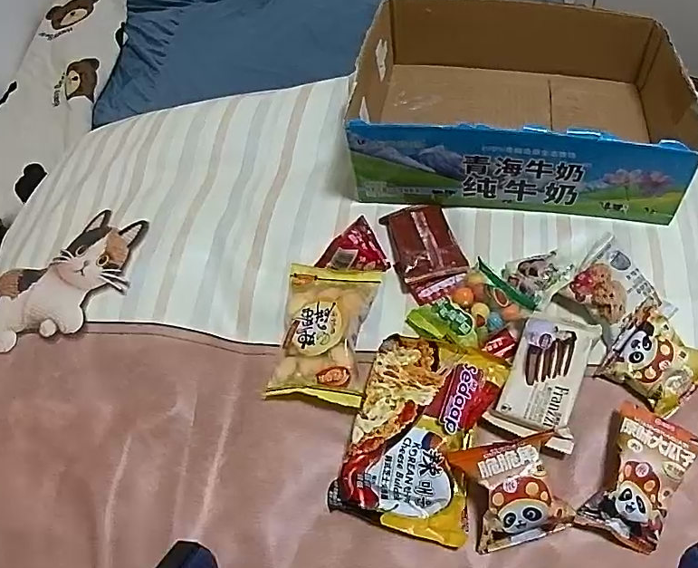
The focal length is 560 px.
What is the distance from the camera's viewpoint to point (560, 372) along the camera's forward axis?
41.7cm

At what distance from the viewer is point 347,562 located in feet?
1.297

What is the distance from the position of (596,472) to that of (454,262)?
21.9 cm

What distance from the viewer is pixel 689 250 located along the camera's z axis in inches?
18.81

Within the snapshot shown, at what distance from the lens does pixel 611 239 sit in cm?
47.4

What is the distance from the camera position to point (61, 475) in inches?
17.88

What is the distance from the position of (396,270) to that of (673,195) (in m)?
0.272

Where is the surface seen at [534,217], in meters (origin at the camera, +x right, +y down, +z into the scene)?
(0.174, -0.067, 0.507)

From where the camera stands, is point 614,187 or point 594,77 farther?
point 594,77

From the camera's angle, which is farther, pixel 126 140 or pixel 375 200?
pixel 126 140

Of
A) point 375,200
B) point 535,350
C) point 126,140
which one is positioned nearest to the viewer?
point 535,350

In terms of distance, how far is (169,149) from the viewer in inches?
25.21

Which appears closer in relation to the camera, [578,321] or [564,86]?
[578,321]

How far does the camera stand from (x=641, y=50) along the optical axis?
1.882 ft

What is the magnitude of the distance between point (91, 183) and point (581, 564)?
675 mm

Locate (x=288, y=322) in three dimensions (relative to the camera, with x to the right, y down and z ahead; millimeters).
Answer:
(-55, 33, 496)

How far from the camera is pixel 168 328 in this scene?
0.522 metres

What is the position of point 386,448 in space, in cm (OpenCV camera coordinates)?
(2.7, 12.6, 41.3)

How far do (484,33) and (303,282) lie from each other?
0.380m

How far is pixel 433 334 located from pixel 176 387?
238 millimetres

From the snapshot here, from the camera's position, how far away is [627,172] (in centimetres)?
44.0

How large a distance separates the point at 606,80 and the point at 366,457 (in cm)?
54.9

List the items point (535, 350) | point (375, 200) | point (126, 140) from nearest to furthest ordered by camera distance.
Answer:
1. point (535, 350)
2. point (375, 200)
3. point (126, 140)
